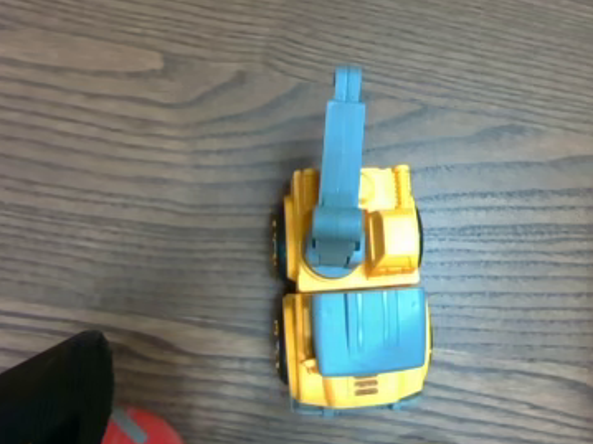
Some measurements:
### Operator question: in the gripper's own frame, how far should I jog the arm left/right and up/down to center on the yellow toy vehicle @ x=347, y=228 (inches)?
left 0.4, down 0.9

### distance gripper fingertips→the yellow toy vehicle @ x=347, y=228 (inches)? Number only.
3.3

